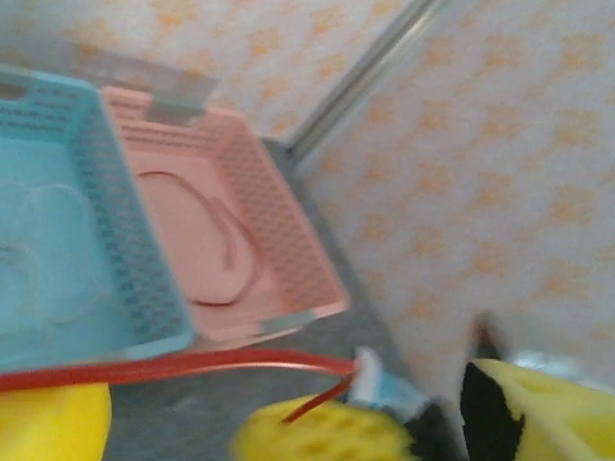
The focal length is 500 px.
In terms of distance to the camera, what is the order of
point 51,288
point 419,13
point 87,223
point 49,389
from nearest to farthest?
point 49,389 → point 51,288 → point 87,223 → point 419,13

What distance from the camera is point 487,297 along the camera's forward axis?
704mm

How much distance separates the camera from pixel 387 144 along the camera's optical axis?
79.4cm

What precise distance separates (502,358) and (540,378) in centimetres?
11.2

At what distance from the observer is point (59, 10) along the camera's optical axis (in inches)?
18.76

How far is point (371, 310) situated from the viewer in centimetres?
72.9

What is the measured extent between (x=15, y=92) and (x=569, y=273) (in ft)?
2.154

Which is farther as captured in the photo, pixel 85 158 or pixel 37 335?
pixel 85 158

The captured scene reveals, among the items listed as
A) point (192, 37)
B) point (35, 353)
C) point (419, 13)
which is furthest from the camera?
point (419, 13)

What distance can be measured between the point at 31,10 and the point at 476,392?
1.760 feet

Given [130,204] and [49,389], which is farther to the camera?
[130,204]

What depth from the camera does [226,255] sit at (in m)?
0.595

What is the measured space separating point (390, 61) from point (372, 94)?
0.062 meters

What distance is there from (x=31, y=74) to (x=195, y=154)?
24.6cm

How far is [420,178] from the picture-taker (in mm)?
761

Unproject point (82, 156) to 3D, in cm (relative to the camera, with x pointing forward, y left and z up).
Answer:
(50.7, 23.6, 7.8)

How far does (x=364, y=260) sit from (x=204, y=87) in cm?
37.4

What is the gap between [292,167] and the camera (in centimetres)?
83.5

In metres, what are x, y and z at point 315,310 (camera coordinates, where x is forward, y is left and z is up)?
(0.514, -0.007, -0.080)

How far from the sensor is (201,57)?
0.622 meters

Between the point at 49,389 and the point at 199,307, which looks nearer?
the point at 49,389

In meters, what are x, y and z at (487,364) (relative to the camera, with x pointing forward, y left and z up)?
(0.089, -0.031, -0.023)

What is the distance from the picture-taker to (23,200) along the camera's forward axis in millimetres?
458
